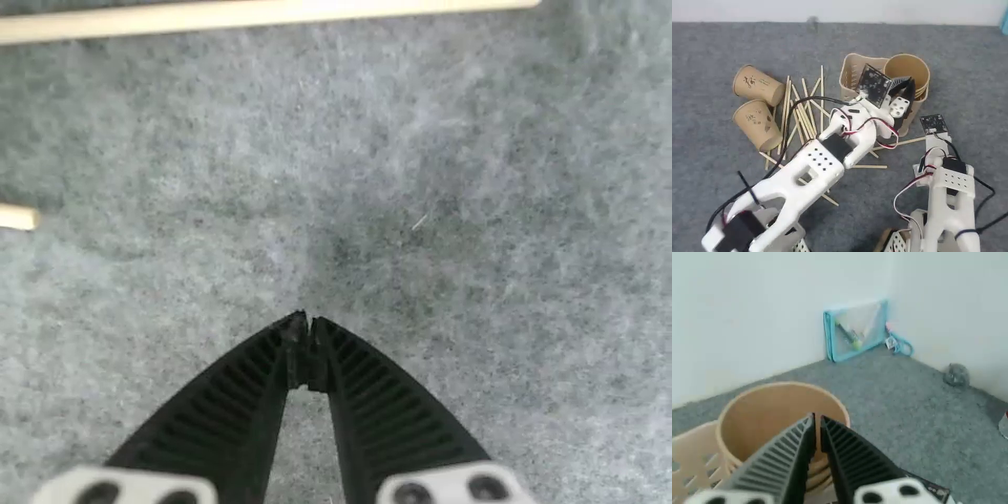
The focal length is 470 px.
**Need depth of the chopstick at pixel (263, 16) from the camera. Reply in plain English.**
The camera is separated from the chopstick at pixel (263, 16) by 4.4 inches.

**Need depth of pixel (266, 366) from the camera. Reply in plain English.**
The camera is separated from pixel (266, 366) by 4.2 inches.

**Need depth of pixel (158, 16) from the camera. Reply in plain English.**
The camera is separated from pixel (158, 16) by 4.4 inches.

